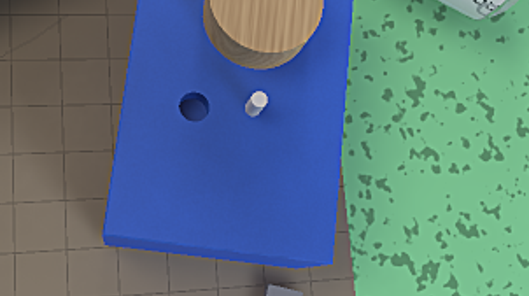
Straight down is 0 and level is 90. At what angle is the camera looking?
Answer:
About 18°
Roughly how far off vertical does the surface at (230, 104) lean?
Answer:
About 90°
